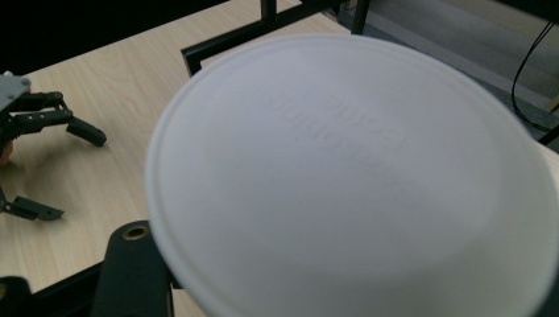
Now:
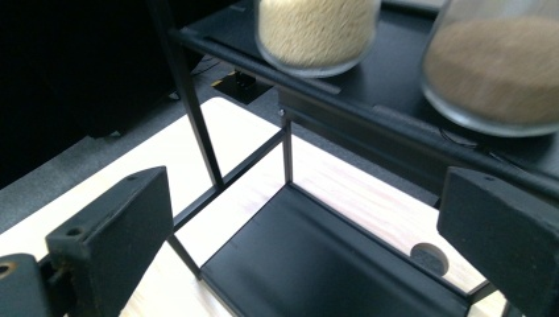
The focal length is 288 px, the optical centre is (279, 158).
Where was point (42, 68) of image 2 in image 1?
out of view
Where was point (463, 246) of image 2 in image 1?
on the gripper
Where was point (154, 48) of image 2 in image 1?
out of view
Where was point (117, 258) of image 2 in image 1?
on the gripper
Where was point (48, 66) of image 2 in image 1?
out of view
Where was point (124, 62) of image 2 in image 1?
out of view
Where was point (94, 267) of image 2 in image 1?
on the gripper
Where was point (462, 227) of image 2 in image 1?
on the gripper
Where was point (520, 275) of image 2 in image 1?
on the gripper
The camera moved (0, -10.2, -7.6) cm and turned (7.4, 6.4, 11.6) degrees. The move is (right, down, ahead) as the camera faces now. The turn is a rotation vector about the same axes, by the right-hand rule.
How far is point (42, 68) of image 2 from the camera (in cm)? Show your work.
Same point in image 1: out of view, so can't triangulate
Estimated depth ≈ 100.4 cm
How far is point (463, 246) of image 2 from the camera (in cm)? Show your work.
Same point in image 1: it moves with the camera, so can't triangulate
Estimated depth ≈ 8.5 cm
